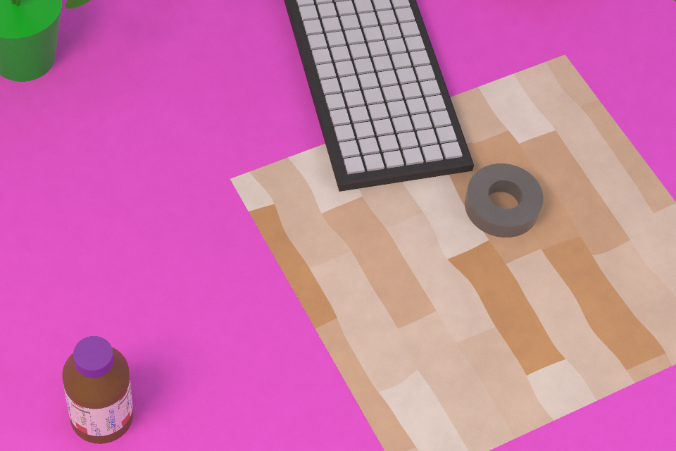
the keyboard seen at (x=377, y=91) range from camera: 1.4m
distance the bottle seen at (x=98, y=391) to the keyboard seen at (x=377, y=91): 0.4m
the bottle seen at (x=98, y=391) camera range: 1.1m
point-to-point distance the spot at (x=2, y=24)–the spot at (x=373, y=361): 0.5m
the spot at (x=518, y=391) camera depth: 1.2m
